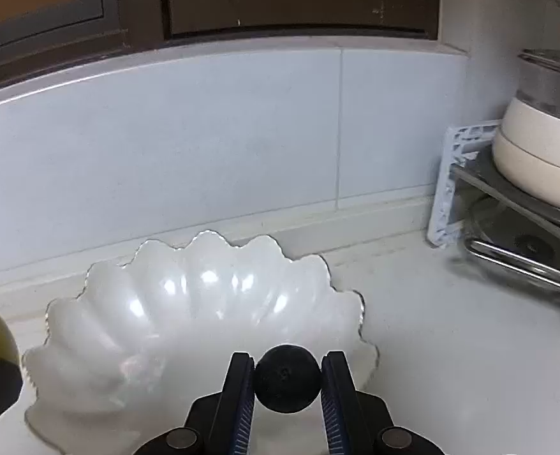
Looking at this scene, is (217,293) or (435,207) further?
(435,207)

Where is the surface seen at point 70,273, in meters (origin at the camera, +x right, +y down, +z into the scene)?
(-0.238, 0.048, 0.398)

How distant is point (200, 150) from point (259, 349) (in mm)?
205

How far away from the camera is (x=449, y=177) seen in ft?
1.386

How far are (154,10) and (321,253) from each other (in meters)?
0.349

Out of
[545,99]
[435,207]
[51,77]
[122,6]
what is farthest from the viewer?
[435,207]

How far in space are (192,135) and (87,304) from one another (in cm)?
19.5

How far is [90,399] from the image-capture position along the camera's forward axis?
28.6 cm

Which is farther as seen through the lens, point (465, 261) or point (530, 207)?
point (465, 261)

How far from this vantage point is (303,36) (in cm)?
42.0

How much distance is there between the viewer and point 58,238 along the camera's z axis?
38.4cm

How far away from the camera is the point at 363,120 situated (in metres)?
0.434

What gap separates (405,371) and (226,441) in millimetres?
300

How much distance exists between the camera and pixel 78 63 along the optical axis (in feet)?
1.172

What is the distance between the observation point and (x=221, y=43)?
0.385 meters

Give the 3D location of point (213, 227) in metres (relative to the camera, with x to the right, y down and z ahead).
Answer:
(-0.075, 0.000, 0.441)

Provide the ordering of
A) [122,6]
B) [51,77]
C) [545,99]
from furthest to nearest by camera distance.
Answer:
[122,6] → [51,77] → [545,99]

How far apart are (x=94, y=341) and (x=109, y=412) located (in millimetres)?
74

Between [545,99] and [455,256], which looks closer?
[545,99]

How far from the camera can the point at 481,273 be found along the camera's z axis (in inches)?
17.51

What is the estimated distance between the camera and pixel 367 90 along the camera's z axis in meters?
0.414

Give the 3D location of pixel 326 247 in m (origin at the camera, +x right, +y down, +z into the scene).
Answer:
(0.058, 0.025, 0.489)

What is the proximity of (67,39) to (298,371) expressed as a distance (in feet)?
1.583
